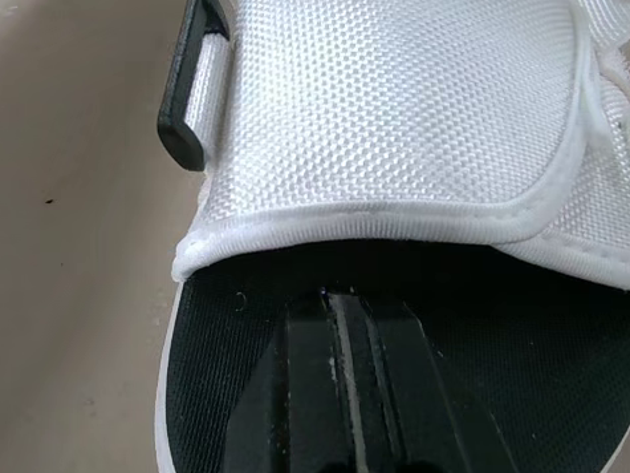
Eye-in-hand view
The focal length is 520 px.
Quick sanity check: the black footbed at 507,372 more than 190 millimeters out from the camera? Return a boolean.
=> false
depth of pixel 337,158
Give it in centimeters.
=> 8.9 centimeters
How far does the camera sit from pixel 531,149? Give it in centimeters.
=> 9.9 centimeters
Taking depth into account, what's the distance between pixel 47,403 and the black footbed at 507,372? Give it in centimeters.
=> 9.4 centimeters
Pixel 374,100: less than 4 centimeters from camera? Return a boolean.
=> false
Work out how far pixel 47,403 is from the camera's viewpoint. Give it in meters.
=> 0.103 meters
